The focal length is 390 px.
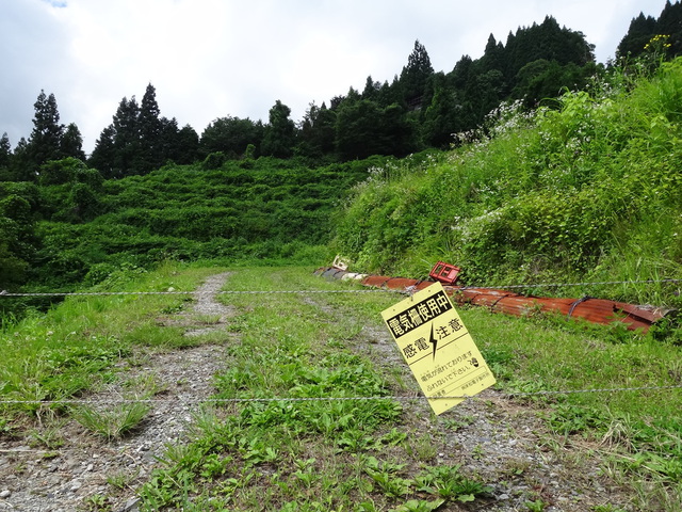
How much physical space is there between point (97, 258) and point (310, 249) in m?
10.7

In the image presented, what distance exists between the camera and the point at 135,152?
4794 cm

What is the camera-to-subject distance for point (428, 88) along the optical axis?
55969 millimetres

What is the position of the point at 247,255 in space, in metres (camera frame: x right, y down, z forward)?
(-4.81, -0.03, 20.02)

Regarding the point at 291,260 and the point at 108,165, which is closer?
the point at 291,260

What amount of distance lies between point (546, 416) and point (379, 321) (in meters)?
2.41

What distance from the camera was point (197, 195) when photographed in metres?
31.3

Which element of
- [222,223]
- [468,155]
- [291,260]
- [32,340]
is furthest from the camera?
[222,223]

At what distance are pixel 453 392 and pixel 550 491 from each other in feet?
1.62

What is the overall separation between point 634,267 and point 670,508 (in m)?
2.96

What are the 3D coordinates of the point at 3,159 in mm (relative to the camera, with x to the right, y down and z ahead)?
(-39750, -11366, 45750)

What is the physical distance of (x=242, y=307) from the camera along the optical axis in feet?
17.7

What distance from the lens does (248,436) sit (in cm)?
188

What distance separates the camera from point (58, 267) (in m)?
15.2

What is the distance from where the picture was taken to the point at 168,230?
83.3 feet

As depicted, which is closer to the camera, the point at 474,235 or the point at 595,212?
the point at 595,212

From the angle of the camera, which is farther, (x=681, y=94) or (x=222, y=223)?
(x=222, y=223)

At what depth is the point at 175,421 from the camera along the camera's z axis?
210 centimetres

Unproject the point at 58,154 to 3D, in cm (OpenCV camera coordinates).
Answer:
(-3278, -1179, 4497)

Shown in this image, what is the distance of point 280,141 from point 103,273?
35605mm

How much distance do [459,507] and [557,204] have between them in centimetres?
422

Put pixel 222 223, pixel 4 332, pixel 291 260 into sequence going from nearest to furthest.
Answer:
pixel 4 332 < pixel 291 260 < pixel 222 223

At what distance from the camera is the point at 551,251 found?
15.4ft
